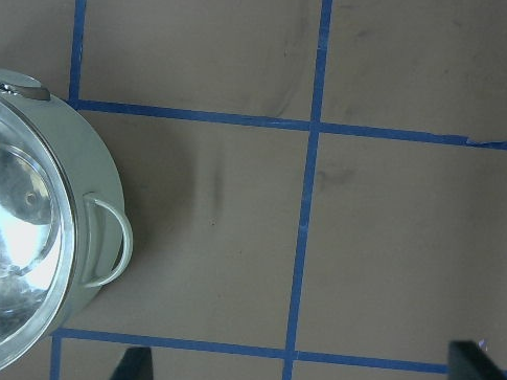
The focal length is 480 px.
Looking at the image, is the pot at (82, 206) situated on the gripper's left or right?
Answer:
Left.
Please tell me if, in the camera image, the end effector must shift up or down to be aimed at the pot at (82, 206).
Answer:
Up.
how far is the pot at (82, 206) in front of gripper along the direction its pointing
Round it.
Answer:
21 centimeters.
